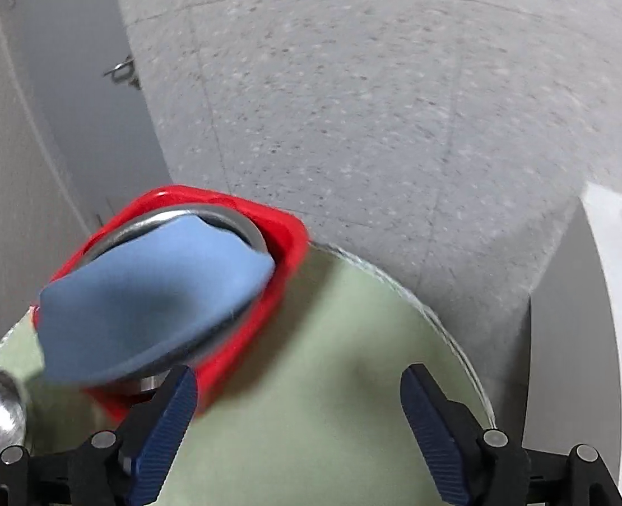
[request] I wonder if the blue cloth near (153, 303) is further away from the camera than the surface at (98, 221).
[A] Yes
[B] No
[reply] B
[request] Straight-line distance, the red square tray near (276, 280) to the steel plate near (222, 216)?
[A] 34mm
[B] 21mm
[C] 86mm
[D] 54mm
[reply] C
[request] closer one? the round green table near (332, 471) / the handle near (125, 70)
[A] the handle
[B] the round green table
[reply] B
